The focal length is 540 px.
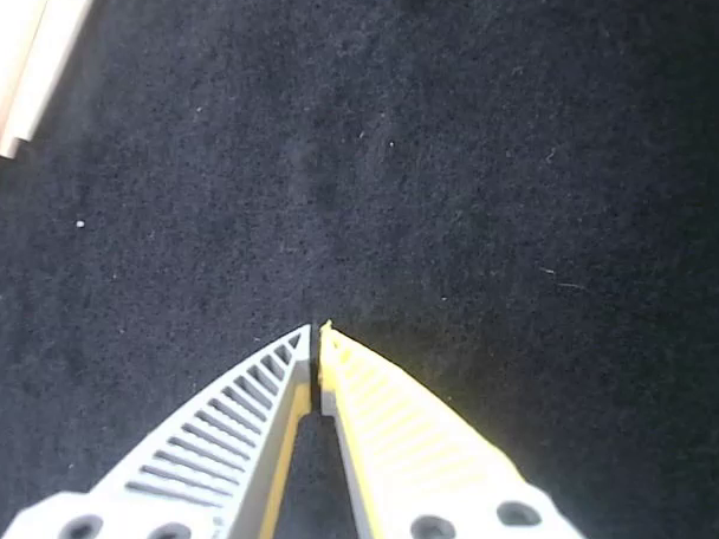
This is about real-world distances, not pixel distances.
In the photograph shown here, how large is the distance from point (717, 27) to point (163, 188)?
0.489 ft

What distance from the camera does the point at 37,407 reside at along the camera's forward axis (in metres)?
0.148

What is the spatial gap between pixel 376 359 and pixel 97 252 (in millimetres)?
88

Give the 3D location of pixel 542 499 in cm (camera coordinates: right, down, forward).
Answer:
(2.5, 3.2, 7.7)

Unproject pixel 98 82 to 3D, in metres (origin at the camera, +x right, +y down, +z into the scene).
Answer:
(-0.075, -0.054, 0.152)

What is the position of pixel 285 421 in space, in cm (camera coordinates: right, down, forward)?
(-1.5, 3.0, 10.7)

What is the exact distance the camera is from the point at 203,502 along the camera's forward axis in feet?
0.261

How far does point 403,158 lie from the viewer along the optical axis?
0.462ft

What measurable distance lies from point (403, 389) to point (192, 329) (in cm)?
6.8

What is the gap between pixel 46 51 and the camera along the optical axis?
0.496ft

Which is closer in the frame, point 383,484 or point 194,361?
point 383,484

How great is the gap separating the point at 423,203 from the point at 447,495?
7.9 cm

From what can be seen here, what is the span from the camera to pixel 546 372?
133 millimetres

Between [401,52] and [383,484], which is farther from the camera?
[401,52]

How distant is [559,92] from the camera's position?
137mm

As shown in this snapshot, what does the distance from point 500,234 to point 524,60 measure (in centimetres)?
4.5

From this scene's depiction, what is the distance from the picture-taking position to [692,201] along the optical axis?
0.437ft

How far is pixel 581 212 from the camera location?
0.136 m

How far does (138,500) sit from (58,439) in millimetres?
87

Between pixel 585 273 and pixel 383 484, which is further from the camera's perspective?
pixel 585 273

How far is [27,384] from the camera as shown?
0.488ft
